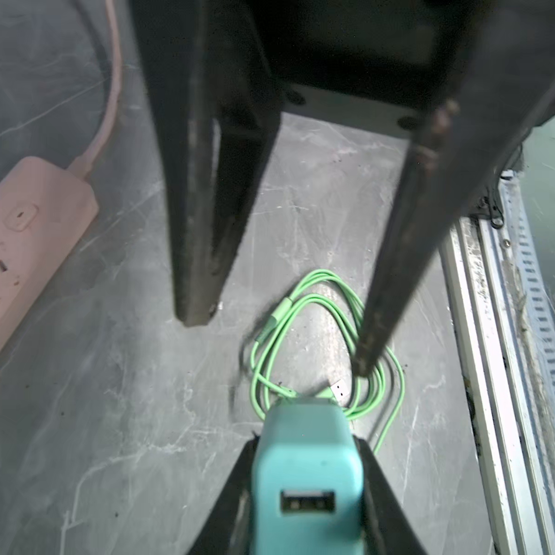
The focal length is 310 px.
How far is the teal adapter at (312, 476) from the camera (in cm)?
7.0
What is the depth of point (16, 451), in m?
0.18
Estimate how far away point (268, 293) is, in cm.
25.4
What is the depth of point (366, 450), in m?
0.08
